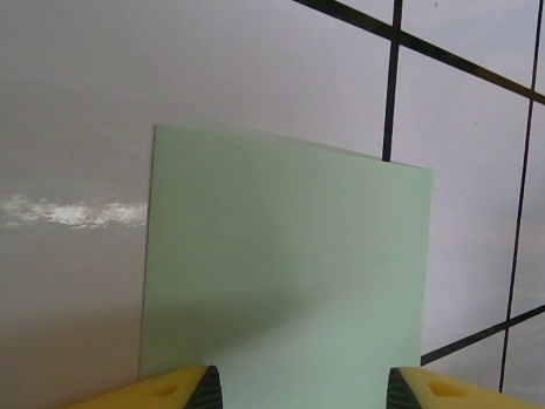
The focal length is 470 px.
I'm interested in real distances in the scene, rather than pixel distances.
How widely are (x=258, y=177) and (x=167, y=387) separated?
45 millimetres

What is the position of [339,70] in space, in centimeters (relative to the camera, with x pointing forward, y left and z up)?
(11.4, -1.7, 3.3)

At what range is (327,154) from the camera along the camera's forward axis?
4.49 inches

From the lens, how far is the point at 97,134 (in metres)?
0.079

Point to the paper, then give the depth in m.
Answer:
[286, 286], 0.109 m

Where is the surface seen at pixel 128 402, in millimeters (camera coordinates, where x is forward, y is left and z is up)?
(75, 23, -32)

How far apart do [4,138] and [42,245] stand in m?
0.017

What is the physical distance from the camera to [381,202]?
12.8 centimetres

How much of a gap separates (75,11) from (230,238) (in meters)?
0.049

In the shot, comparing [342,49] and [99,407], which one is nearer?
[99,407]

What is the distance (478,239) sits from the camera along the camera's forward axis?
172 mm

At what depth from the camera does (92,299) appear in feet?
0.262

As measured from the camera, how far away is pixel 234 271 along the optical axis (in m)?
0.099

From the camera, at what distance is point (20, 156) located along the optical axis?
71 mm

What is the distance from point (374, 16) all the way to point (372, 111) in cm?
2.4

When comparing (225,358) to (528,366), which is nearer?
(225,358)

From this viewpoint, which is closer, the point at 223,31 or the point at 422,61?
the point at 223,31

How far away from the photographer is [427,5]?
13.6 centimetres
